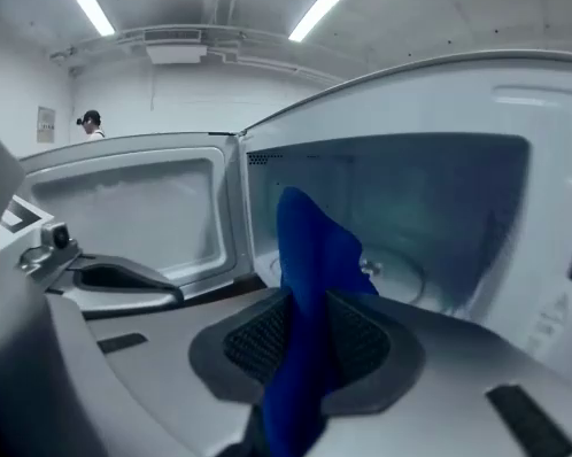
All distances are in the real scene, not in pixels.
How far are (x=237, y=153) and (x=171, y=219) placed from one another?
0.454ft

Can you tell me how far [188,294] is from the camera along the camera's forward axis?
27.1 cm

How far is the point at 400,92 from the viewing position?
56 mm

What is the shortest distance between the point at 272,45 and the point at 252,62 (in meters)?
0.526

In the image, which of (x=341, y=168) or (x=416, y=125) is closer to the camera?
(x=416, y=125)

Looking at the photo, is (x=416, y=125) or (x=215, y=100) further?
(x=215, y=100)

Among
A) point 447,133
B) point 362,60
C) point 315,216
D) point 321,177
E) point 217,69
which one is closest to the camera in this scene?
point 447,133

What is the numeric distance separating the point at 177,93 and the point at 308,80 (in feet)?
8.445

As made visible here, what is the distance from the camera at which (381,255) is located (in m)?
0.286

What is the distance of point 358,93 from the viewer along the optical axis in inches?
2.93

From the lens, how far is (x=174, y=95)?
2.127m

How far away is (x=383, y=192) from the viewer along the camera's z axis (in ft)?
1.157

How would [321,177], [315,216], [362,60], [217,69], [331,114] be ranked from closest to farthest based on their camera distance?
[331,114], [315,216], [321,177], [217,69], [362,60]

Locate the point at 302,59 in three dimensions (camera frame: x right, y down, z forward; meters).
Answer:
(0.213, -3.268, 2.419)

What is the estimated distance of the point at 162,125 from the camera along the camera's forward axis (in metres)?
2.221

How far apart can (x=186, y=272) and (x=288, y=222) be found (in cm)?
22.3

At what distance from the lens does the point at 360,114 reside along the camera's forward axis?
3.10 inches

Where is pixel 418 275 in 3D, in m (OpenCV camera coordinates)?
(0.202, 0.080, 0.223)

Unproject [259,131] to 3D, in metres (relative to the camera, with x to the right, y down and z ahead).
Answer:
(-0.036, -0.117, 0.191)

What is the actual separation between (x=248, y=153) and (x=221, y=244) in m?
0.150

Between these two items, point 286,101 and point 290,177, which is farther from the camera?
point 286,101

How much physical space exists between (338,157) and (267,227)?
0.219 metres

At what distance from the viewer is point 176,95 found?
2.141 metres
